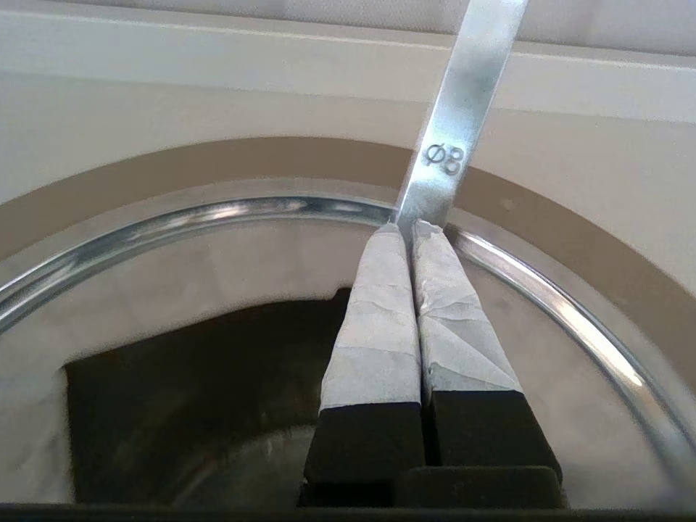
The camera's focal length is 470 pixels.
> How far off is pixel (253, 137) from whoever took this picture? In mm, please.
221
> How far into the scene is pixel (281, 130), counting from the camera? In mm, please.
226
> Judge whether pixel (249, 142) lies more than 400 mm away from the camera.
no
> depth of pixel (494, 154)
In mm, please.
235
